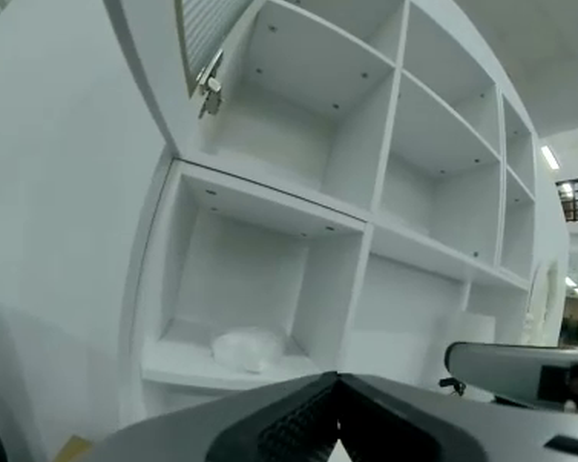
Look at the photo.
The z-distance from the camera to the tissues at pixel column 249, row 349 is 315 millimeters.
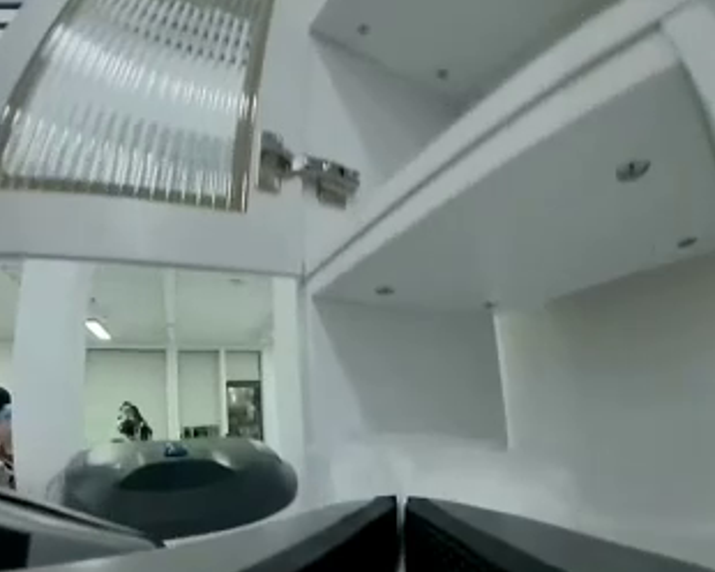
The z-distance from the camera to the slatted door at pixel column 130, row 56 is 277 millimeters.
